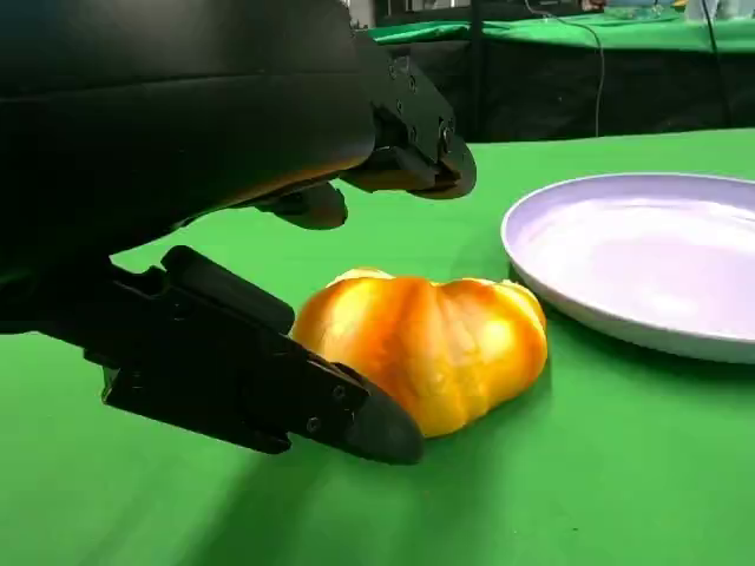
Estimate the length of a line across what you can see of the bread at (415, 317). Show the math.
True size: about 9.1 cm
Endpoints: (351, 270), (518, 394)
Size in the image = sqrt((518 - 351)^2 + (394 - 270)^2) = 208 px
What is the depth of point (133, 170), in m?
0.06
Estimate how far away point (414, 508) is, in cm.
14.5
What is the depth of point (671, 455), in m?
0.15
